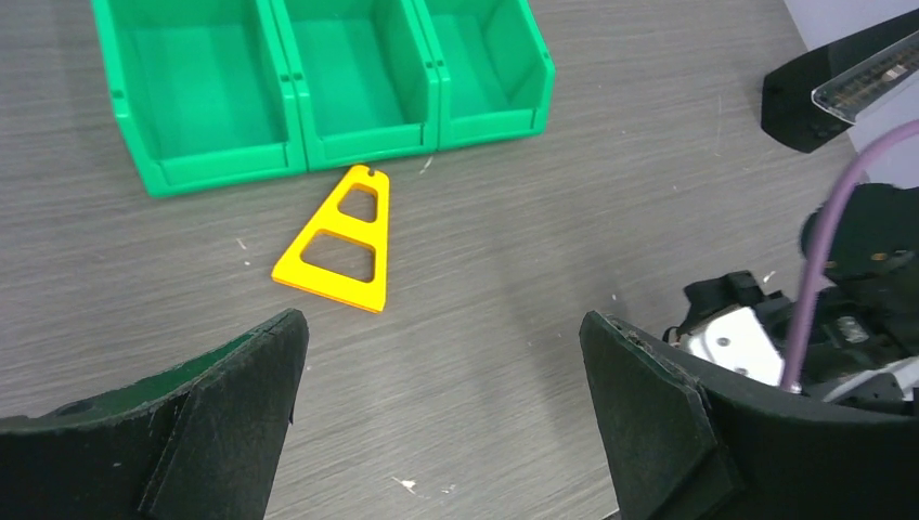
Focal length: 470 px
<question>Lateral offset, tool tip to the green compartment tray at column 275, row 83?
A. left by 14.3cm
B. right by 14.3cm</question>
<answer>A.</answer>
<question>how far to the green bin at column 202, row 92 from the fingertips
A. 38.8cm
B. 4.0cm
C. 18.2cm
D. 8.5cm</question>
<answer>A.</answer>
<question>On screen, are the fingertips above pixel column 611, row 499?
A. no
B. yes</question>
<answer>B.</answer>
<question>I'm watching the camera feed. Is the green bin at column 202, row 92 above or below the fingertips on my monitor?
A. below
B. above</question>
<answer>B.</answer>
